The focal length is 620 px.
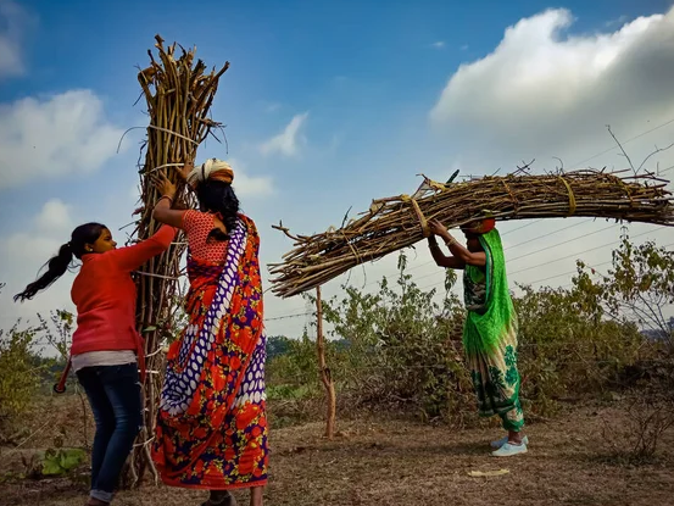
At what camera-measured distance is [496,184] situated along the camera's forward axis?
4.51 metres

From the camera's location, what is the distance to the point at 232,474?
290 centimetres

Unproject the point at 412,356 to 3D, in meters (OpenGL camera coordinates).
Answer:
(0.79, -1.08, -6.49)

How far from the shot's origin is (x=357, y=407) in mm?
6934

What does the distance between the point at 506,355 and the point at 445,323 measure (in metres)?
2.03

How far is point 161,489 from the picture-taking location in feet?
12.2

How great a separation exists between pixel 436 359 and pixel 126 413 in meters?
3.77

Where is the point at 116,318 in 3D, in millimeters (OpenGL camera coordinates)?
(-1112, -332, -3167)

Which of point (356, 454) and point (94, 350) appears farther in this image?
point (356, 454)

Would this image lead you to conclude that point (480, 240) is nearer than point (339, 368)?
Yes

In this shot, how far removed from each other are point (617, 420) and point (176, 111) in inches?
179

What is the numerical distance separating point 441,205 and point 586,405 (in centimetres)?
335

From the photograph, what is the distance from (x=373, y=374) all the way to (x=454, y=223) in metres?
3.06

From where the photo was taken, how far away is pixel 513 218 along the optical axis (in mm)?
4536

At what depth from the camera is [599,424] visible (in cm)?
535

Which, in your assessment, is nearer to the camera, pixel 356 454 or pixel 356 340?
pixel 356 454

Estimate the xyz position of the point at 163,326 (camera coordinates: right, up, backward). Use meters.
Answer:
(-1.03, -0.43, -3.73)

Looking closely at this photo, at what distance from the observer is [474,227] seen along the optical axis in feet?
14.5

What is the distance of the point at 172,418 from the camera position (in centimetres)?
297

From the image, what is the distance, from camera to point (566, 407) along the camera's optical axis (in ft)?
20.8

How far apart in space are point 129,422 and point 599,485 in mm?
2546

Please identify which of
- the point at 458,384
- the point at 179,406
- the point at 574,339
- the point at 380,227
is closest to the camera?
the point at 179,406

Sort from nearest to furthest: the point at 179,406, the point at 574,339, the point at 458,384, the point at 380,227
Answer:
the point at 179,406 → the point at 380,227 → the point at 458,384 → the point at 574,339
